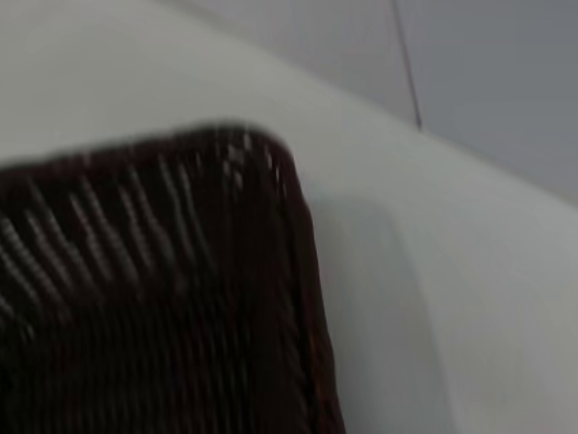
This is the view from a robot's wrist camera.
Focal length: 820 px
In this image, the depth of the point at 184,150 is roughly 457 mm.
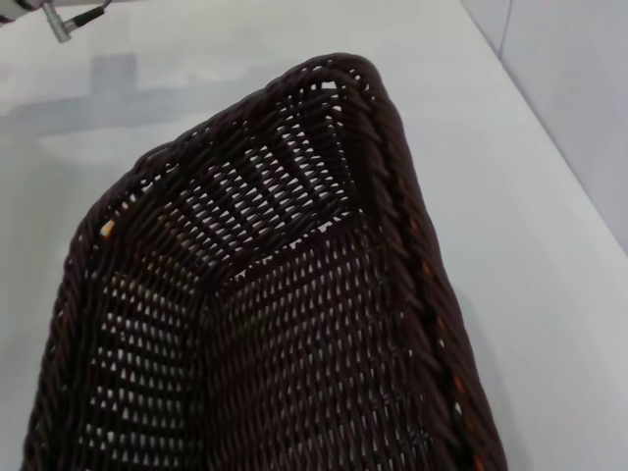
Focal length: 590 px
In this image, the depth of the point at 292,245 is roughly 415 mm.
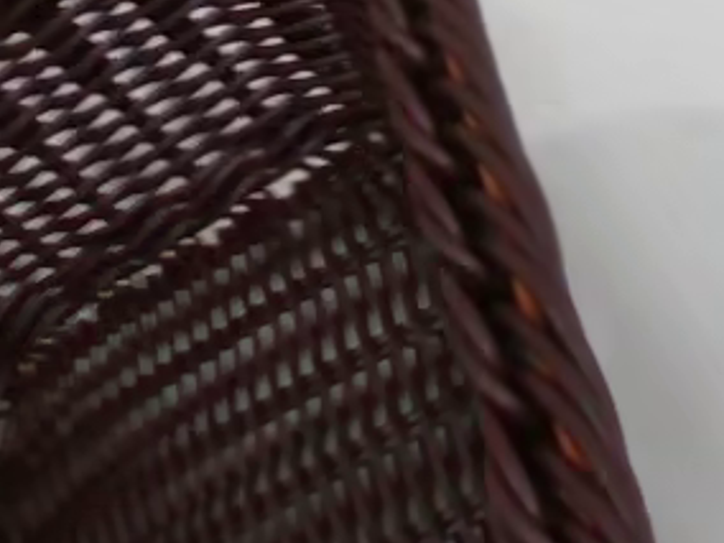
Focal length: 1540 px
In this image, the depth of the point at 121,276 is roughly 421 mm.
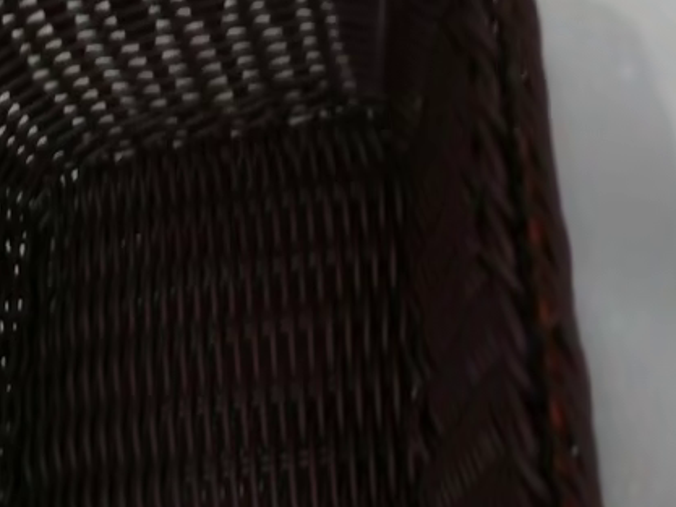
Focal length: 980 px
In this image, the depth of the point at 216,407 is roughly 341 mm.
